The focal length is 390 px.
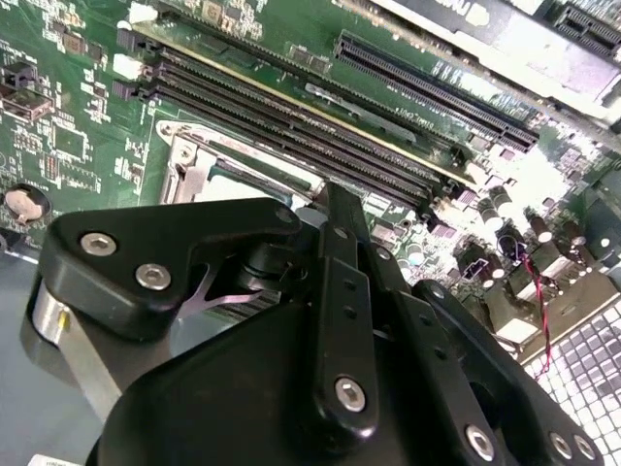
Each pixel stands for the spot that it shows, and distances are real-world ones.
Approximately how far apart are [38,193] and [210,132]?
0.370 feet

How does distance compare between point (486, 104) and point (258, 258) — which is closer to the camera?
point (258, 258)

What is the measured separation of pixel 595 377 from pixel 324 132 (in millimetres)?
156

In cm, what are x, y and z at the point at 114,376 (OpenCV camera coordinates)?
(-3.3, 2.5, 6.5)

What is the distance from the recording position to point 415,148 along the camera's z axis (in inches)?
5.90

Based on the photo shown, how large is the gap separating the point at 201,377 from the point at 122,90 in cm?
13.3

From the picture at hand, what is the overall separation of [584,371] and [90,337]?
19.2 centimetres

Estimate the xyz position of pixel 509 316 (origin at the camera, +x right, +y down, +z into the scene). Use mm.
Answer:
(102, 44, 195)

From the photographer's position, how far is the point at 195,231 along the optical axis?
0.297 feet

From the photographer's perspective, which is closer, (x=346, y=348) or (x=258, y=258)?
(x=346, y=348)

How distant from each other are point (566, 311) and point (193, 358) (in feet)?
0.618

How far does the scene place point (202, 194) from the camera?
0.633 ft

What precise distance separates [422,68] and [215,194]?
4.34 inches

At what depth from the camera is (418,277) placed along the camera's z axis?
21.8 centimetres

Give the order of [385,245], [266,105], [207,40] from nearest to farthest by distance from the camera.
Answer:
[207,40]
[266,105]
[385,245]

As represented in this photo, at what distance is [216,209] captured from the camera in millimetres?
103

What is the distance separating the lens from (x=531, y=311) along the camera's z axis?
19.7cm

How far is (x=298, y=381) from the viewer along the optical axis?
0.071m

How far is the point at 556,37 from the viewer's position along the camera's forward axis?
0.271ft

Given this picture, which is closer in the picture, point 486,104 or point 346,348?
point 346,348

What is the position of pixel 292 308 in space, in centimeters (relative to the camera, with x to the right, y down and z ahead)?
(-0.4, 1.8, 8.9)

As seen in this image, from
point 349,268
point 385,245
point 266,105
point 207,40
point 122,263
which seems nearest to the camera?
point 122,263

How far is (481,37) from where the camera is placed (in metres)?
0.083
